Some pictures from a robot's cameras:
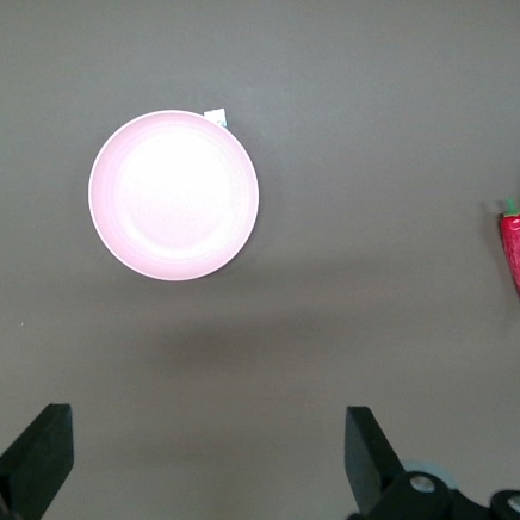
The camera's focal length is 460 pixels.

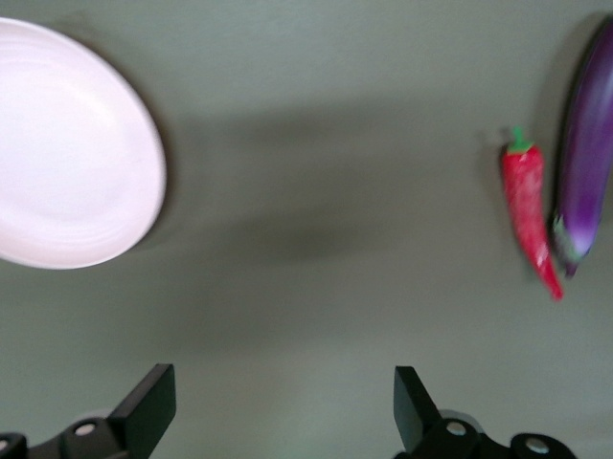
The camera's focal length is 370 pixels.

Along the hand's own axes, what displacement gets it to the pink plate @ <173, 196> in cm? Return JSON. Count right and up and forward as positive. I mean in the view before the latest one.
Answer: {"right_cm": -7.0, "up_cm": 8.2, "forward_cm": 39.9}
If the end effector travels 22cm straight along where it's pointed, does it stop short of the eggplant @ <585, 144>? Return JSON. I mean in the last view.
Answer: {"value": false}
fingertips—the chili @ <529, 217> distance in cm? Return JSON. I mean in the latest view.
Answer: {"value_cm": 30.4}
